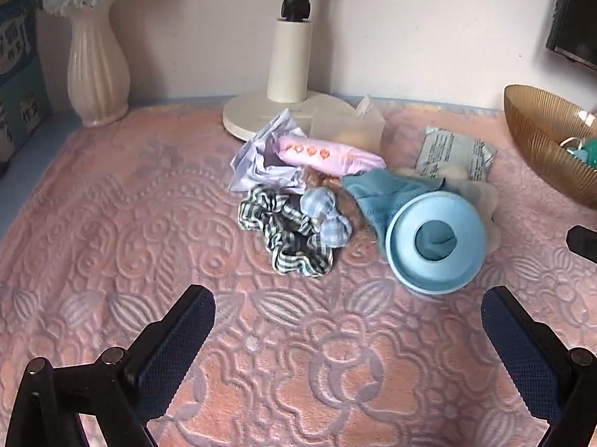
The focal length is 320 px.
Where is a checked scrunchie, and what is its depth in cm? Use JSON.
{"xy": [286, 236], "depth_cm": 21.4}
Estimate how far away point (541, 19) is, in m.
0.430
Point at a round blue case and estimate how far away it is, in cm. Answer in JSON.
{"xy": [434, 244], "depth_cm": 21.1}
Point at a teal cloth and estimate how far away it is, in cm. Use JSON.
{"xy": [380, 194], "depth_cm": 21.5}
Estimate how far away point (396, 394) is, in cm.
15.3
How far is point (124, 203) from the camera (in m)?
0.221
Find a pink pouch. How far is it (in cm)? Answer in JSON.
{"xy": [330, 155], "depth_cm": 22.4}
